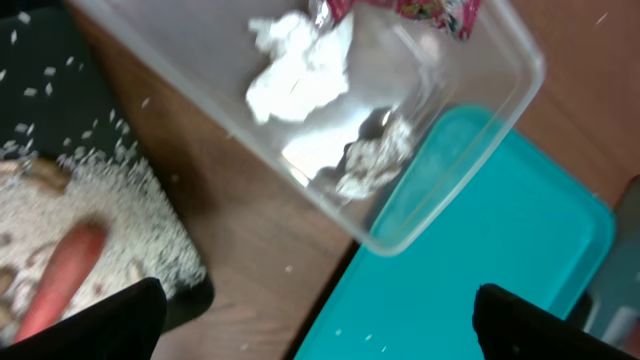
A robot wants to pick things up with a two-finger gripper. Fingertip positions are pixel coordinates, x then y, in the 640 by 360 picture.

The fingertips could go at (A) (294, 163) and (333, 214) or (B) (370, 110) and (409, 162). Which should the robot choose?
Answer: B

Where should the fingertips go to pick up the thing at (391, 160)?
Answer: [[356, 201], [385, 111]]

